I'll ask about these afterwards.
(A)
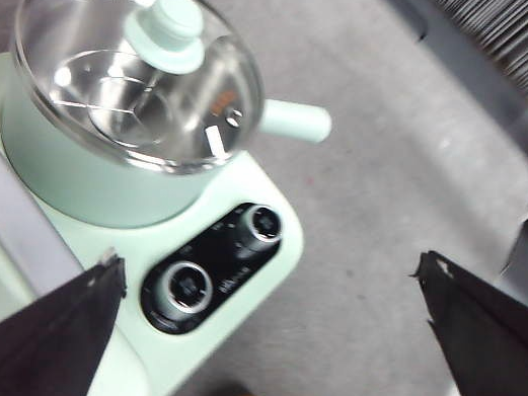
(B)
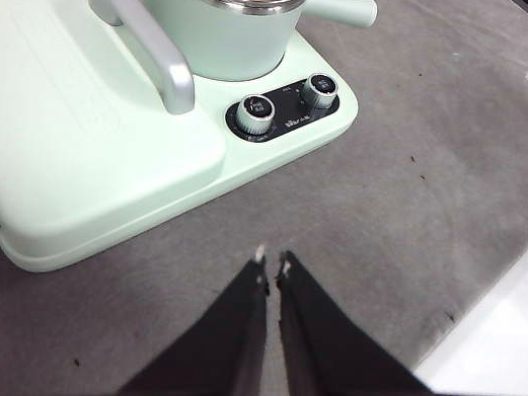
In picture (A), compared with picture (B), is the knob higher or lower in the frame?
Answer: Lower.
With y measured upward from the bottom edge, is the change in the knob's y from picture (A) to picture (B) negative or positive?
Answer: Positive.
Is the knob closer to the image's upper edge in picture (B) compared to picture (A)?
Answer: Yes.
